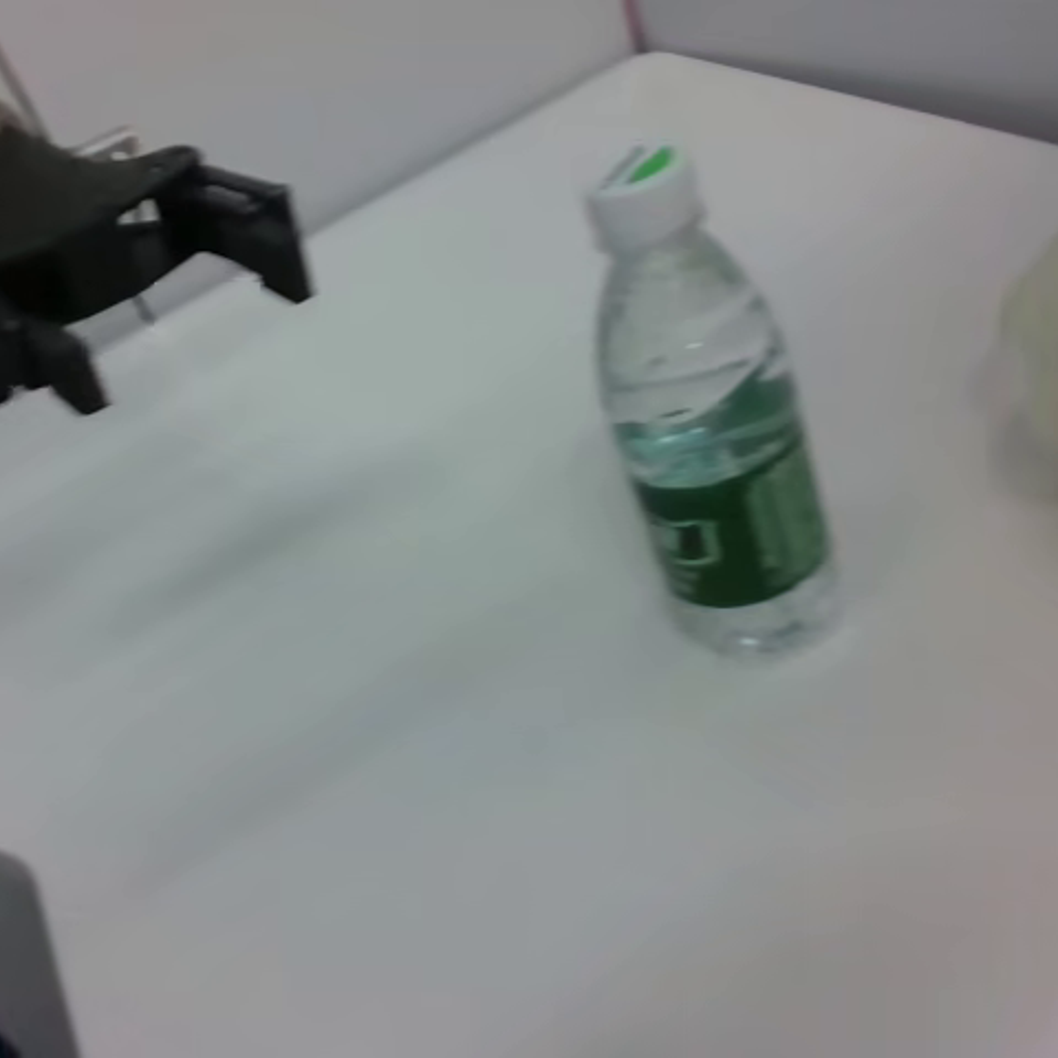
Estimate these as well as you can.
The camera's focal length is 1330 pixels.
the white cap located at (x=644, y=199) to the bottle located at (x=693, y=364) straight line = 5cm.
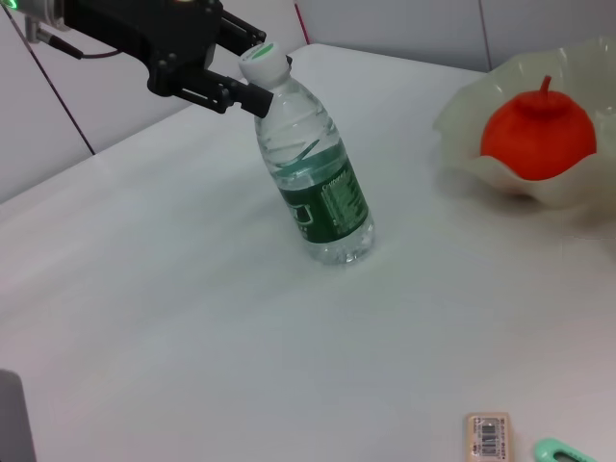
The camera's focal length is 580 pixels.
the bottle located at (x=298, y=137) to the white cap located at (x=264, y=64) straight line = 5cm.
